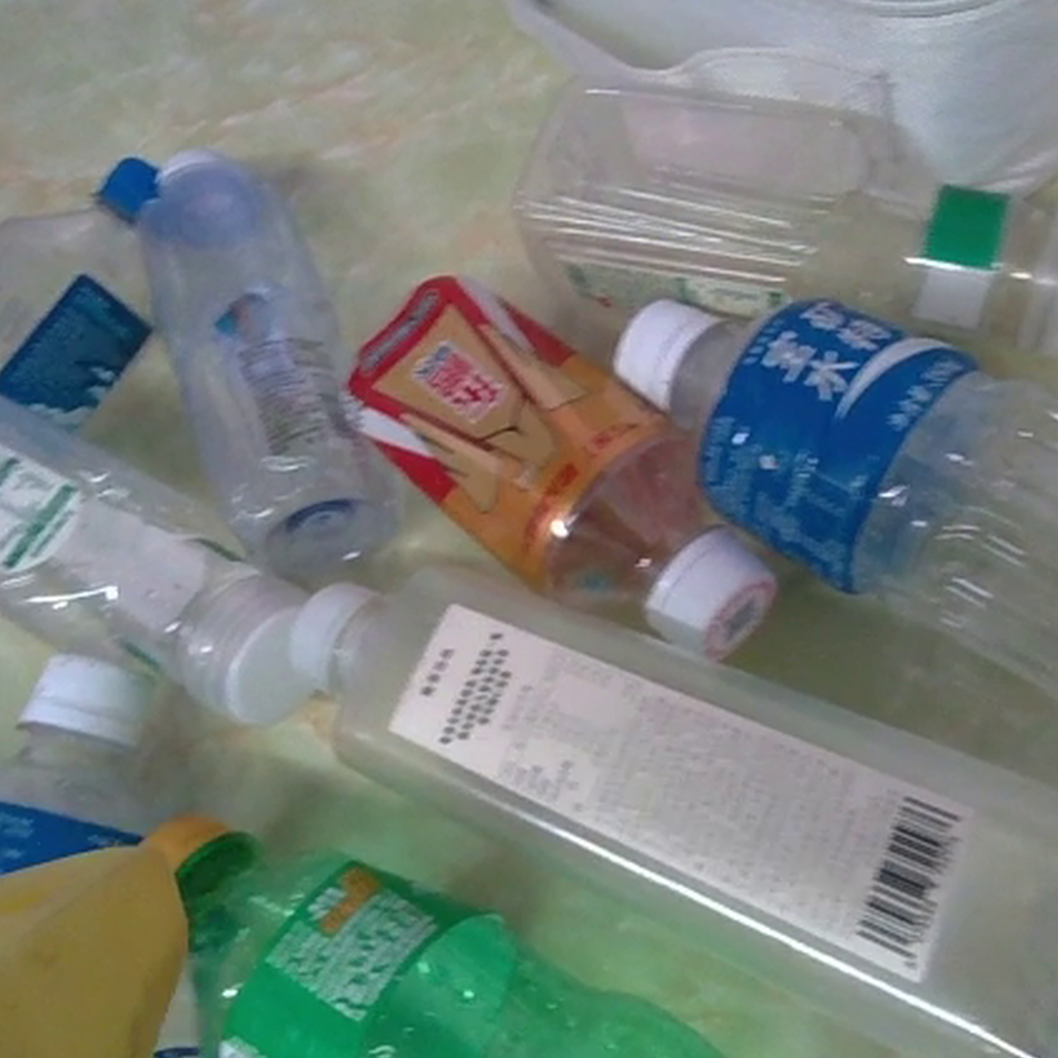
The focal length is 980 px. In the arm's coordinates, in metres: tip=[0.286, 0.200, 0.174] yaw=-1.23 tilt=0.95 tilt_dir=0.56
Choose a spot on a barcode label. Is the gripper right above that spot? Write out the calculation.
Barcode label: pixel (690, 803)
Where the gripper would land: (832, 946)
Error right in the image ≈ -0.025 m
Error up in the image ≈ 0.028 m
Image right, in the arm's axes = (cos(yaw), sin(yaw)) = (cos(-1.23), sin(-1.23)) = (0.334, -0.942)
Image up, in the arm's axes = (-sin(yaw), cos(yaw)) = (0.942, 0.334)
Move = error right × image right + error up × image up = -0.025 × (0.334, -0.942) + 0.028 × (0.942, 0.334) = (0.018, 0.033) m
Goal = tip + move = (0.286, 0.200) + (0.018, 0.033) = (0.304, 0.233) m
Length of the move = √(0.018² + 0.033²) = 0.038 m
Lined up (within 0.02 m)? 0.038 ≥ 0.02, so no
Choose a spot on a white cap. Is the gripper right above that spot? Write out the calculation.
White cap: pixel (668, 352)
Where the gripper would land: (832, 946)
Error right in the image ≈ -0.029 m
Error up in the image ≈ 0.146 m
Image right, in the arm's axes = (cos(yaw), sin(yaw)) = (cos(-1.23), sin(-1.23)) = (0.334, -0.942)
Image up, in the arm's axes = (-sin(yaw), cos(yaw)) = (0.942, 0.334)
Move = error right × image right + error up × image up = -0.029 × (0.334, -0.942) + 0.146 × (0.942, 0.334) = (0.128, 0.076) m
Goal = tip + move = (0.286, 0.200) + (0.128, 0.076) = (0.414, 0.276) m
Length of the move = √(0.128² + 0.076²) = 0.149 m
Lined up (within 0.02 m)? 0.149 ≥ 0.02, so no
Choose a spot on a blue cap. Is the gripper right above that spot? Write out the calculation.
Blue cap: pixel (129, 189)
Where the gripper would land: (832, 946)
Error right in the image ≈ -0.242 m
Error up in the image ≈ 0.277 m
Image right, in the arm's axes = (cos(yaw), sin(yaw)) = (cos(-1.23), sin(-1.23)) = (0.334, -0.942)
Image up, in the arm's axes = (-sin(yaw), cos(yaw)) = (0.942, 0.334)
Move = error right × image right + error up × image up = -0.242 × (0.334, -0.942) + 0.277 × (0.942, 0.334) = (0.180, 0.320) m
Goal = tip + move = (0.286, 0.200) + (0.180, 0.320) = (0.466, 0.520) m
Length of the move = √(0.180² + 0.320²) = 0.367 m
Lined up (within 0.02 m)? 0.367 ≥ 0.02, so no
